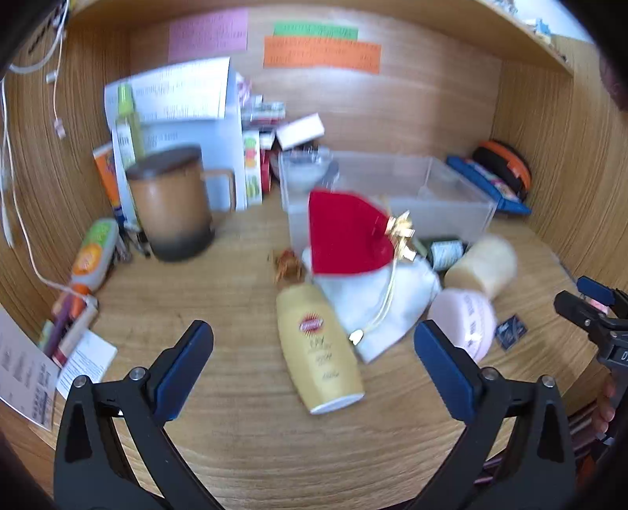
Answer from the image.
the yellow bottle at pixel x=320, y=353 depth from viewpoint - 148 millimetres
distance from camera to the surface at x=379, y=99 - 374 millimetres
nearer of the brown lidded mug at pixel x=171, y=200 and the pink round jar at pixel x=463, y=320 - The pink round jar
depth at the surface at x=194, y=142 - 273 millimetres
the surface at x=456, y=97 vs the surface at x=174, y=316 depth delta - 177 millimetres
